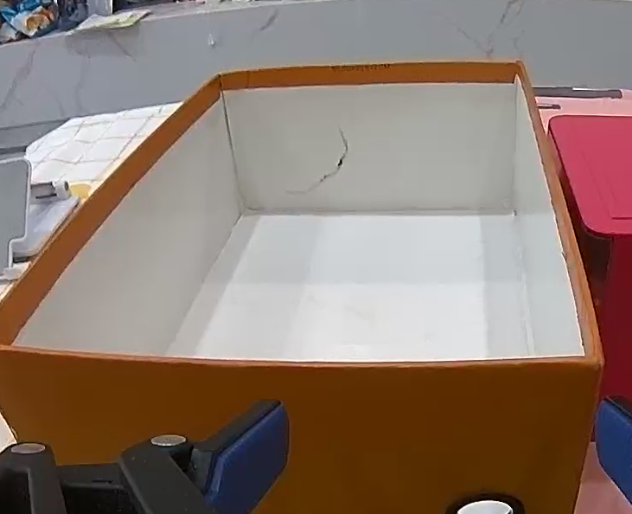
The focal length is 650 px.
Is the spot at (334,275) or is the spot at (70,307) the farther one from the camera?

The spot at (334,275)

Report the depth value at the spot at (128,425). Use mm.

210 mm

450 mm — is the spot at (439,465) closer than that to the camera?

Yes

